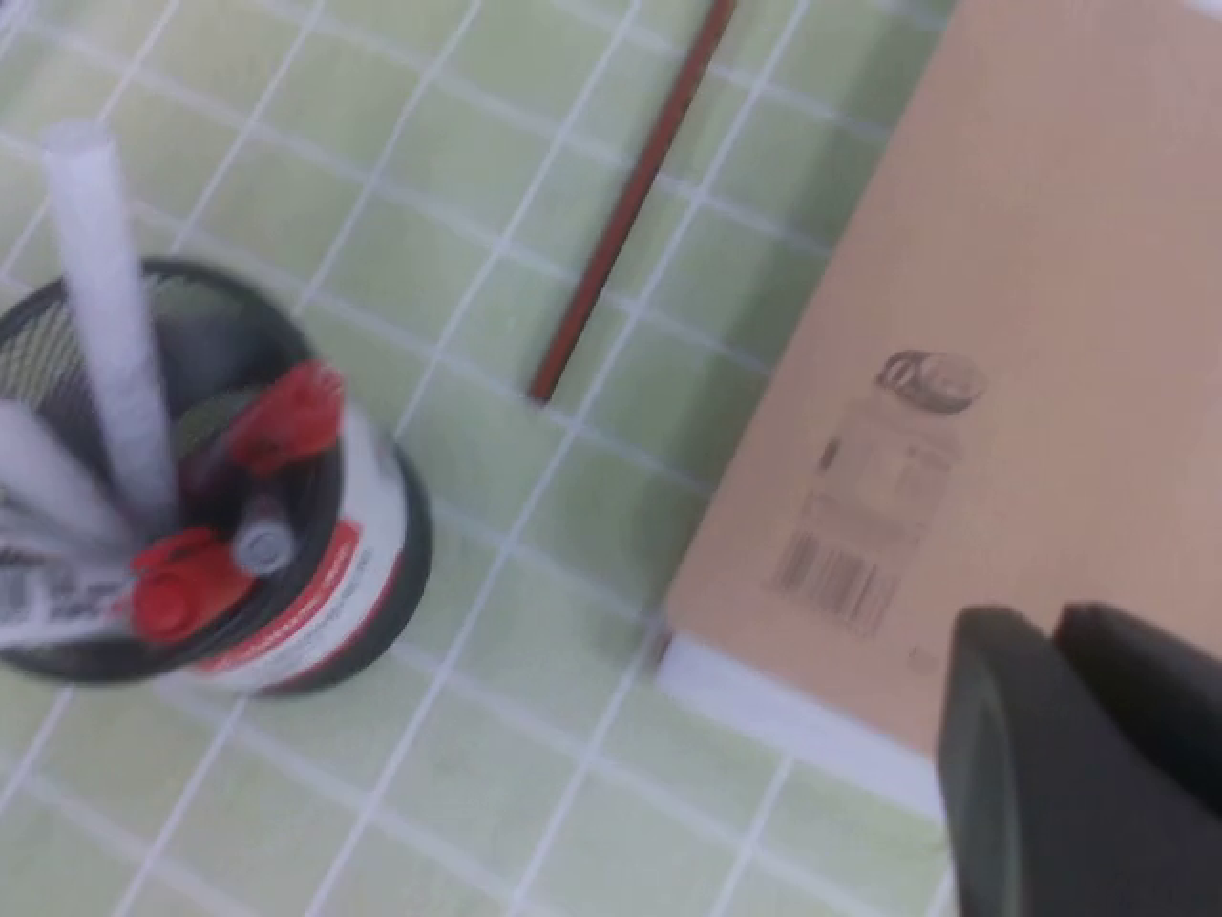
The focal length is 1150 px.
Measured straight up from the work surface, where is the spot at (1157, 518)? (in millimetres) 27
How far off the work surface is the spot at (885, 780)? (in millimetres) 19
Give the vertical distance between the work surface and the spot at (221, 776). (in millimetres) 0
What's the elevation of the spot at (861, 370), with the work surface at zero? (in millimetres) 32
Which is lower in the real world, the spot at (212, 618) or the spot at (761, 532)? spot at (761, 532)
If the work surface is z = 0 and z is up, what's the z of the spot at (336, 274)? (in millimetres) 0
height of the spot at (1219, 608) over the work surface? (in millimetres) 27
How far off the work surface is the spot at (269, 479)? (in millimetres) 94
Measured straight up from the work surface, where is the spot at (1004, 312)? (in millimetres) 30
